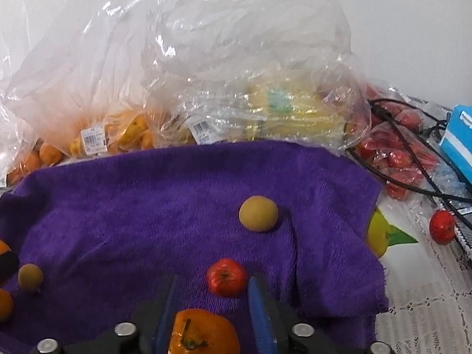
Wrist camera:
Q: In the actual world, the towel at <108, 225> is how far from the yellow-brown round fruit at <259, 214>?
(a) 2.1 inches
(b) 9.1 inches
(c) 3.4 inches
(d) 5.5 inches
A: d
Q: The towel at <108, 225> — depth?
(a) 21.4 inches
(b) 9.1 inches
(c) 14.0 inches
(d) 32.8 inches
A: b
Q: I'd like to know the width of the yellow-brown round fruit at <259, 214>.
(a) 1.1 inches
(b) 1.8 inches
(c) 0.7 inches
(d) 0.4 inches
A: a
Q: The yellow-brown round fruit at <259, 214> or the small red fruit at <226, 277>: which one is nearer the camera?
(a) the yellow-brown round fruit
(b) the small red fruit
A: b
